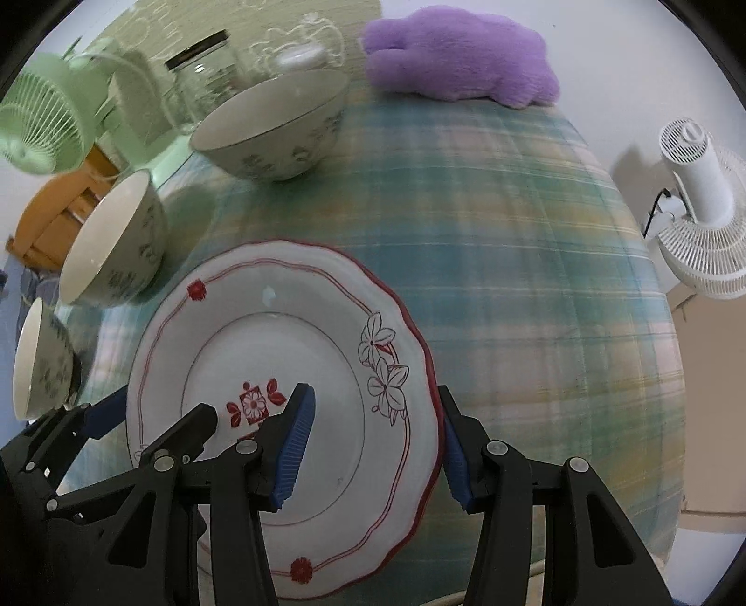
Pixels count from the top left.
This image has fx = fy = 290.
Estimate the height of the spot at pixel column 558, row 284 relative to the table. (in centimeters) 0.0 centimetres
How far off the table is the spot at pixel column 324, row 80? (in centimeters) 6.3 centimetres
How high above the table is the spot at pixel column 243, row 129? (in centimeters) 4.3 centimetres
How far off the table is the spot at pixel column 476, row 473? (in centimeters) 6.1 centimetres
